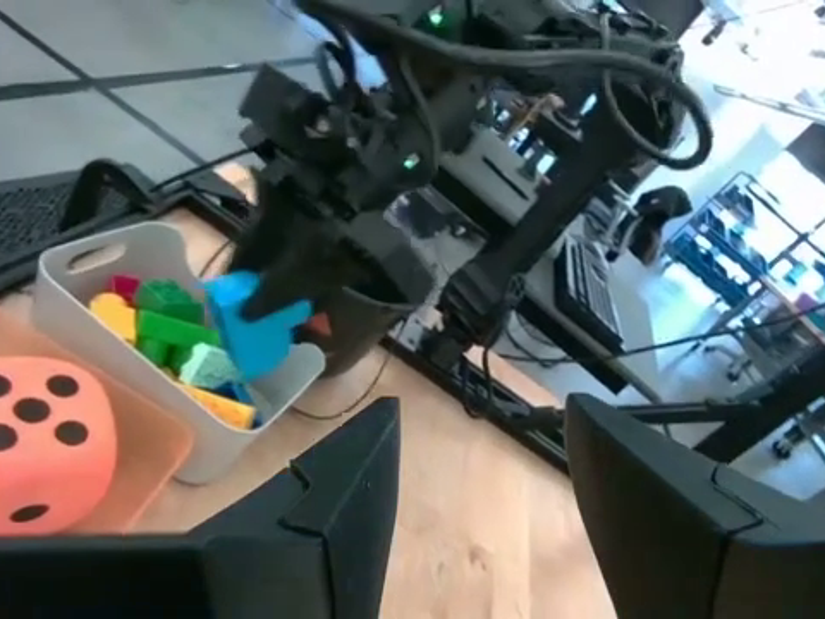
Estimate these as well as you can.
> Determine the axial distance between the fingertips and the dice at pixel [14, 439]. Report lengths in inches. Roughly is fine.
6 inches
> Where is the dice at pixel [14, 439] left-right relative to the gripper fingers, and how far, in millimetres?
Left: 220 millimetres
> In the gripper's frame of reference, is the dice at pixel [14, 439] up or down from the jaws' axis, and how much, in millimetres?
Down: 98 millimetres
